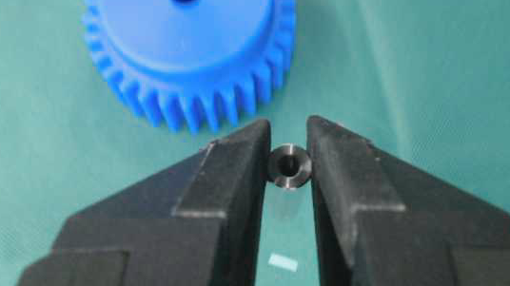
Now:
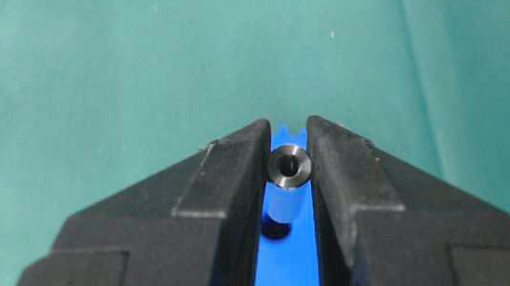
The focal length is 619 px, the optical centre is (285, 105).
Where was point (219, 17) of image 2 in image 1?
out of view
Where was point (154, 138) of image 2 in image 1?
out of view
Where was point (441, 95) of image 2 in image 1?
out of view
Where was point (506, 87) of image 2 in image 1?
out of view
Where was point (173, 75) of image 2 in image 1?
out of view
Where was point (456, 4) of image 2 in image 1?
out of view
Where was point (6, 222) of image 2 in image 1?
out of view
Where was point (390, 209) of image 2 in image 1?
on the gripper
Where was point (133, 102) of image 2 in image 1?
out of view
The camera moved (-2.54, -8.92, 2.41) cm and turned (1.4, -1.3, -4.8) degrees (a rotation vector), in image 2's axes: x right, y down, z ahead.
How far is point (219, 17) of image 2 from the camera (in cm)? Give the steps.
In image 1: out of view, so can't triangulate
Depth ≈ 29.9 cm
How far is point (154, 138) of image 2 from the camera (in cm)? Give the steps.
In image 1: out of view, so can't triangulate
Depth ≈ 27.6 cm
